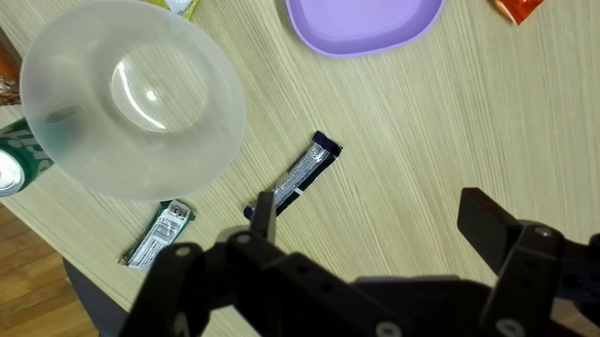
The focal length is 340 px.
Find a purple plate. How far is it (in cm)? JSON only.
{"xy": [361, 28], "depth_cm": 41.4}
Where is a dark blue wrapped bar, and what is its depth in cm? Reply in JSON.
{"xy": [306, 171], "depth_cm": 46.3}
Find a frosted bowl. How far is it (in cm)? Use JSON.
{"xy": [178, 154], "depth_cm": 42.5}
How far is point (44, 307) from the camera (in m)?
1.382
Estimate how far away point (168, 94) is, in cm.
41.0
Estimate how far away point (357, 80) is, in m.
0.441
